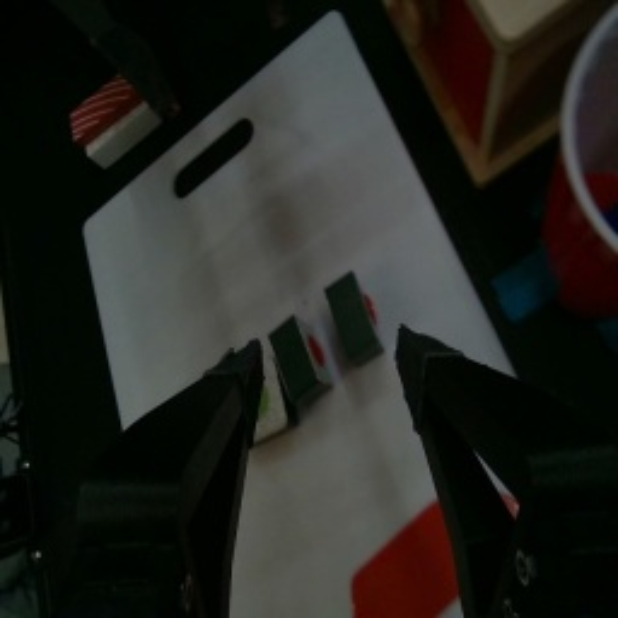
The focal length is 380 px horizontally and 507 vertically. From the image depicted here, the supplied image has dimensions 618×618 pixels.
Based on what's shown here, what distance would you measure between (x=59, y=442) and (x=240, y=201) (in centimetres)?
22.4

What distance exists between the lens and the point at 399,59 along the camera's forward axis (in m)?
0.30

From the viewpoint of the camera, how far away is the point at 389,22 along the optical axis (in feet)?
1.01

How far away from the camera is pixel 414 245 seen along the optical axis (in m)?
0.27

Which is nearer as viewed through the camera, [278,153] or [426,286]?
[426,286]

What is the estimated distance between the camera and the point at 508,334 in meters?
0.24

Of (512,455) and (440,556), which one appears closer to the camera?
(512,455)

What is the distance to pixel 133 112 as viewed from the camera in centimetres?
35.0

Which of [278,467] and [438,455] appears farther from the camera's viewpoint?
[278,467]

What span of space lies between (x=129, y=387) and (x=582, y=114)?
0.33 metres

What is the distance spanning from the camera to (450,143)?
0.27 metres

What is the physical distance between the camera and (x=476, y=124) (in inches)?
9.06

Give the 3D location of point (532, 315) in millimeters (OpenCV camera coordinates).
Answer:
(140, 2, 236)

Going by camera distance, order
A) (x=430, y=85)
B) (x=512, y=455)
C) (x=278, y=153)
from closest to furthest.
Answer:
1. (x=512, y=455)
2. (x=430, y=85)
3. (x=278, y=153)

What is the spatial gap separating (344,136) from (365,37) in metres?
0.07

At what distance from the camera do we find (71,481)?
31.7 cm

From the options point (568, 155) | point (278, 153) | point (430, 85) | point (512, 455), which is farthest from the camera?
point (278, 153)

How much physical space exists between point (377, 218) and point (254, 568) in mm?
204

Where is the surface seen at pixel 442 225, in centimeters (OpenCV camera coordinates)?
(9.3, -4.4, 26.3)

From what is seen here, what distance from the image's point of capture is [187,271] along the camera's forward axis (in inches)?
12.70

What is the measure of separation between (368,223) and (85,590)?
245 mm

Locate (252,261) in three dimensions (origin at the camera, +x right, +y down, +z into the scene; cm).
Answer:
(-4.5, -2.9, 30.4)

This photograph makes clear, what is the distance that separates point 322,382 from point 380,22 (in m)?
0.23
